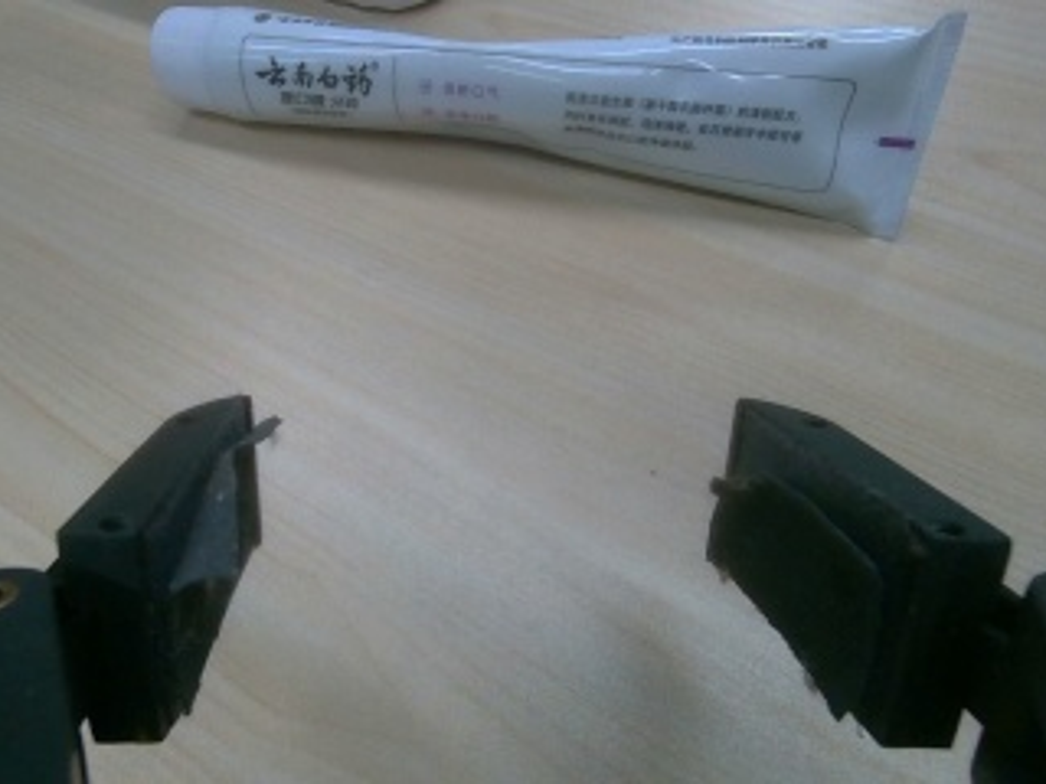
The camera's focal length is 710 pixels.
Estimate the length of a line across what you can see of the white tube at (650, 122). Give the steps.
Physical span ≈ 17.3 cm
Opposite edges: (239, 119), (929, 125)
Span in the image = √((929 − 239)² + (125 − 119)²) = 690 px
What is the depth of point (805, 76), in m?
0.15
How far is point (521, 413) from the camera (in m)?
0.15
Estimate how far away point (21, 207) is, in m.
0.20
